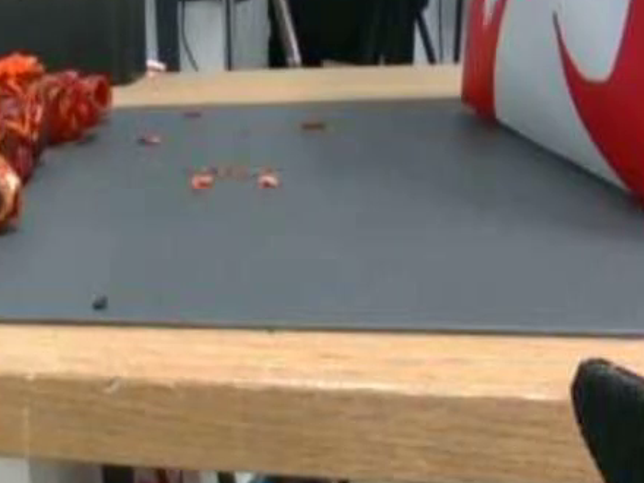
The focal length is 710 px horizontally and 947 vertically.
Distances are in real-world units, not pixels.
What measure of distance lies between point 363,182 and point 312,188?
0.088 feet

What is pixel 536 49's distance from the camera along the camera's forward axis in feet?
1.30

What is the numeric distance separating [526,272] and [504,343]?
1.95 inches

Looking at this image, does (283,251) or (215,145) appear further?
(215,145)

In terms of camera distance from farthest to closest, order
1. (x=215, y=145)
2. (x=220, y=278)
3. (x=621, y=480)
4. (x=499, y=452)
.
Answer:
(x=215, y=145) > (x=220, y=278) > (x=499, y=452) > (x=621, y=480)

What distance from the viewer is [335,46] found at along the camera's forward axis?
9.116 ft

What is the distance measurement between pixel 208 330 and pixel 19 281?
8.1 centimetres

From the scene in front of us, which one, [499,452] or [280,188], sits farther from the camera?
[280,188]

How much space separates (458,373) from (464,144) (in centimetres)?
25.4

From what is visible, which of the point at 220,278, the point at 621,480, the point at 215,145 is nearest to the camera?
the point at 621,480

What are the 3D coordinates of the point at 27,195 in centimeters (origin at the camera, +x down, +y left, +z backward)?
(-1.8, 15.1, -35.3)

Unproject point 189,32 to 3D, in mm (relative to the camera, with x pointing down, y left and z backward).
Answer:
(-411, 353, -1909)

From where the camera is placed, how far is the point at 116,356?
19.8cm

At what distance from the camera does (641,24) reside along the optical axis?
0.31m

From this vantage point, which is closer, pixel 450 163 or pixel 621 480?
pixel 621 480

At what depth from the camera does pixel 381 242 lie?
0.28 meters

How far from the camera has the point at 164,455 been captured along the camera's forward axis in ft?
0.62

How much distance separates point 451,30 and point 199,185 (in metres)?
2.37

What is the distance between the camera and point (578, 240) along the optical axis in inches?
11.03

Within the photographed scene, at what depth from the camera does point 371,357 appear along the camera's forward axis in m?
0.20

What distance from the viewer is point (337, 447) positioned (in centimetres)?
18.7

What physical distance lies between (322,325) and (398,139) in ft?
0.80

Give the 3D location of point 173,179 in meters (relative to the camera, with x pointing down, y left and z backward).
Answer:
(-0.024, 0.079, -0.378)
